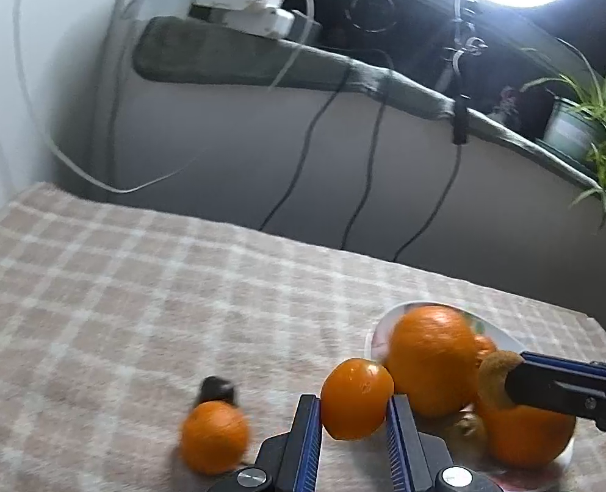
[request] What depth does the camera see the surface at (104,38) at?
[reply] Its depth is about 39.6 cm.
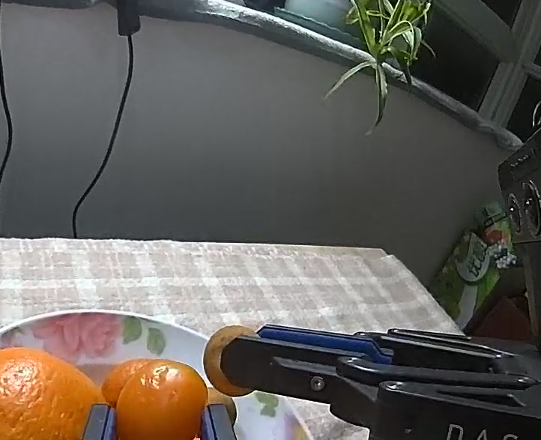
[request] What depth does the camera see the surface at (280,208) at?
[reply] Its depth is about 58.3 cm.
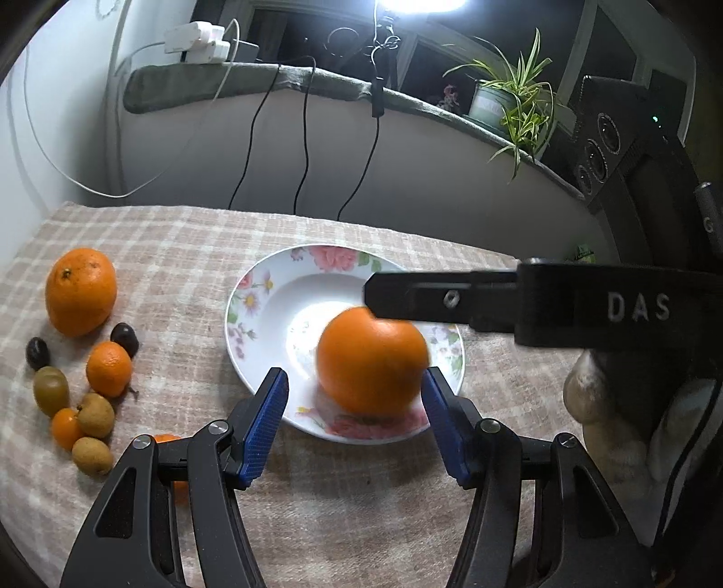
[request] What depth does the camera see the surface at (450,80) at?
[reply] Its depth is about 87.0 cm.
